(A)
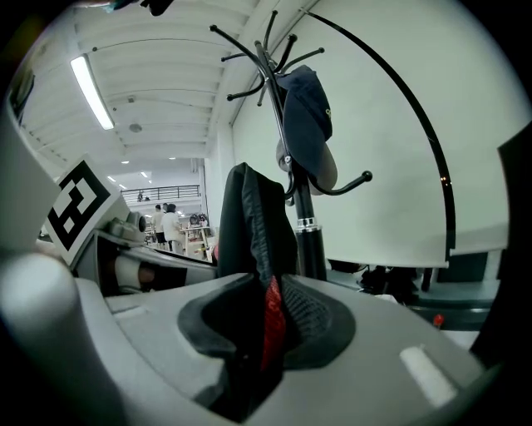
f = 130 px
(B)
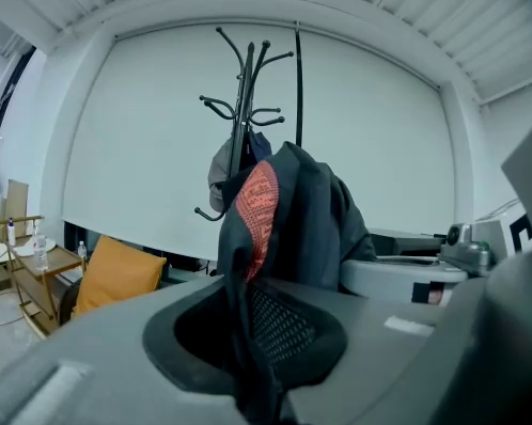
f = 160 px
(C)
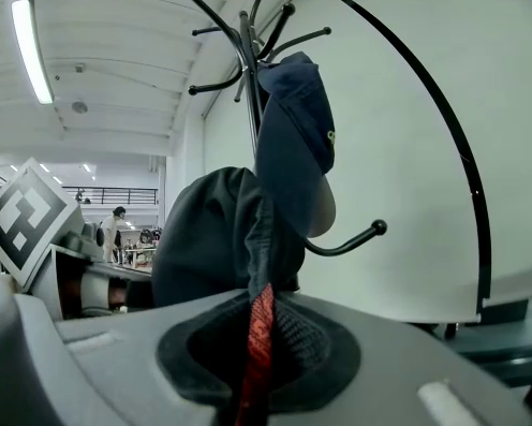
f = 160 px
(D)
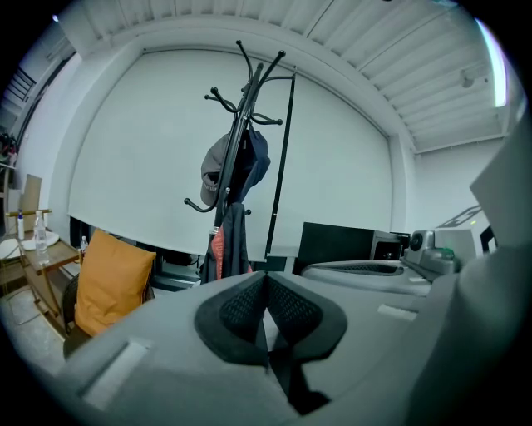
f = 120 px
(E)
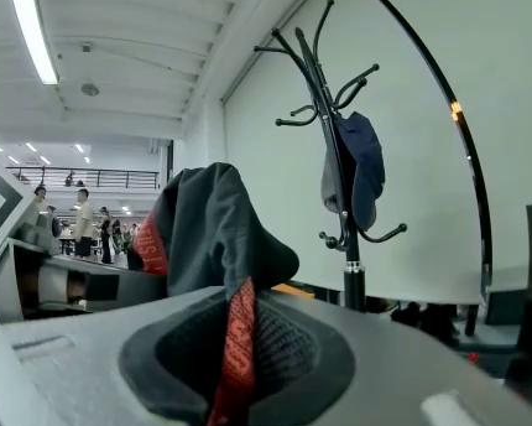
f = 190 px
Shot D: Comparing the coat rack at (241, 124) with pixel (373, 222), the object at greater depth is pixel (373, 222).
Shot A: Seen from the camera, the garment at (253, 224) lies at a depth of 11.2 cm.
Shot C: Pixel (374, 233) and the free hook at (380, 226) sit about 1.1 cm from each other.
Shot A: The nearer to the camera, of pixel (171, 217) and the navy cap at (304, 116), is the navy cap at (304, 116).
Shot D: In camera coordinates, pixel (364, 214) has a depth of 109.4 cm.
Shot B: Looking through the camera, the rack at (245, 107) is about 45.1 cm away.
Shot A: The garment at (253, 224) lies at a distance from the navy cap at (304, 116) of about 17.4 cm.
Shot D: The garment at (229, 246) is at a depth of 22.4 cm.
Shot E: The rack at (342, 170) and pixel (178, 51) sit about 216.9 cm from each other.
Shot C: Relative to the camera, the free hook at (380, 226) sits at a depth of 18.3 cm.
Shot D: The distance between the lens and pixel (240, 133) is 35.2 cm.
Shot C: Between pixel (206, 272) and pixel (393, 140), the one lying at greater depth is pixel (393, 140).
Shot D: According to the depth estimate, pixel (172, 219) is 62.9 cm from the camera.
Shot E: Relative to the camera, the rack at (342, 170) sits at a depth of 42.2 cm.
